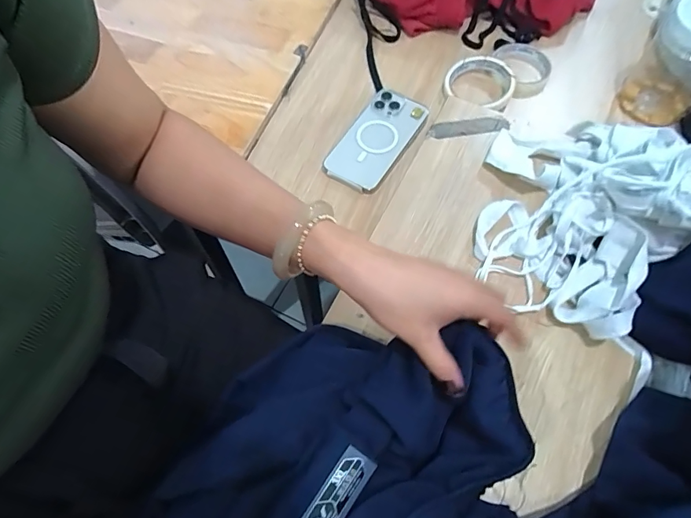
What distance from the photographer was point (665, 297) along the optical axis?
1.219 feet

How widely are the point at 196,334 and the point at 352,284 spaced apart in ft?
0.641

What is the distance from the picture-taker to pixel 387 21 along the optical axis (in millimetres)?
702

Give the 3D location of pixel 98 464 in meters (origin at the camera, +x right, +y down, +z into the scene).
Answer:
(-0.184, 0.153, 0.305)

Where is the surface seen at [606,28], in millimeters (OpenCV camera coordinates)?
(411, -358, 706)

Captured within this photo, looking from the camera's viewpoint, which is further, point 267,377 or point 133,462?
point 267,377

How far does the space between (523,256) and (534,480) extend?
0.710ft

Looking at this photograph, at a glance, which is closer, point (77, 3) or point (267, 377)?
point (77, 3)

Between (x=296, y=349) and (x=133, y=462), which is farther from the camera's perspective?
(x=296, y=349)

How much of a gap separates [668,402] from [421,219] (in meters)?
0.284

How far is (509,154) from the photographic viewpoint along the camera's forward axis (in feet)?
1.691

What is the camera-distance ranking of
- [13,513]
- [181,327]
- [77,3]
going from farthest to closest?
[181,327] > [13,513] > [77,3]

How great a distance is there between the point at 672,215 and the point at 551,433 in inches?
9.02

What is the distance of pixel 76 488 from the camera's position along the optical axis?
0.297m

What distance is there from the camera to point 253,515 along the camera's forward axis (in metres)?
0.292

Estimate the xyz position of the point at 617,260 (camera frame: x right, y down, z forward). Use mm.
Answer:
(260, 3, 410)

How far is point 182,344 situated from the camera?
0.396 metres

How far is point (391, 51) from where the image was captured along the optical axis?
2.272 feet

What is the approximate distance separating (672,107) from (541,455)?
538mm

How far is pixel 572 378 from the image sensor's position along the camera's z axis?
395 millimetres

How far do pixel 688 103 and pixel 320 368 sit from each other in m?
0.633

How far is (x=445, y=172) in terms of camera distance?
517 millimetres

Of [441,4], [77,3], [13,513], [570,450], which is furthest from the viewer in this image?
[441,4]
